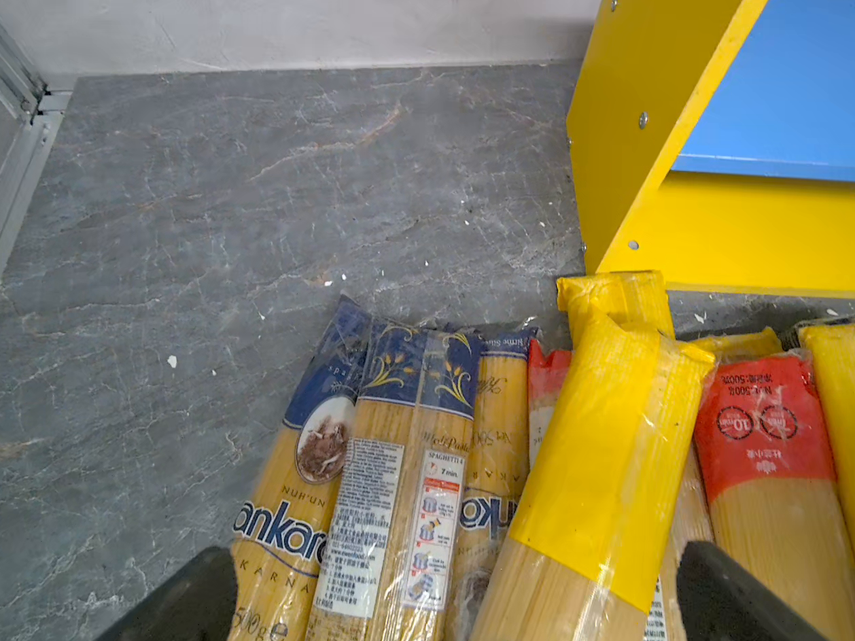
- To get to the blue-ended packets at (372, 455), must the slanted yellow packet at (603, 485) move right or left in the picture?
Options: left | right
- left
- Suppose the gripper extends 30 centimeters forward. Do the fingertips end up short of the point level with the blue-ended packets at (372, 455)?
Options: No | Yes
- No
